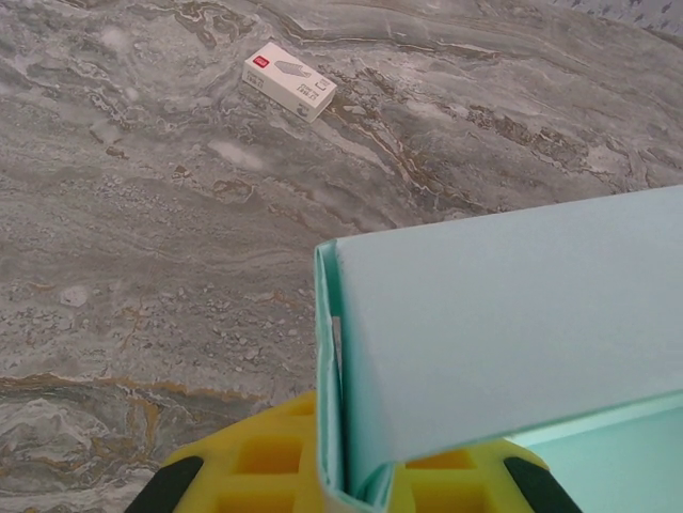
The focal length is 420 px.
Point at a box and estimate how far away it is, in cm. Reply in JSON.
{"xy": [290, 82], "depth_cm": 26.8}
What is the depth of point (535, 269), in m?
0.06
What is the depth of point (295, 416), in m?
0.08
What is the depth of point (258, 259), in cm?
22.2
